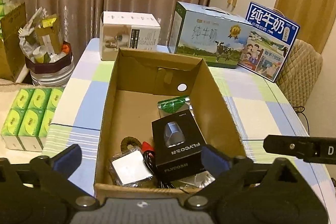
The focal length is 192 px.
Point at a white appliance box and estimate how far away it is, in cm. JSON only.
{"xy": [129, 36], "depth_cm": 57.0}
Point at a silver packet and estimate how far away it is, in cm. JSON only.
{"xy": [130, 168], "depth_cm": 30.5}
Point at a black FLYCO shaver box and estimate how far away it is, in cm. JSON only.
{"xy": [177, 144], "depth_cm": 27.9}
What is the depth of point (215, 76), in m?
0.64
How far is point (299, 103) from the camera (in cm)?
87.2
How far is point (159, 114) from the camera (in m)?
0.47
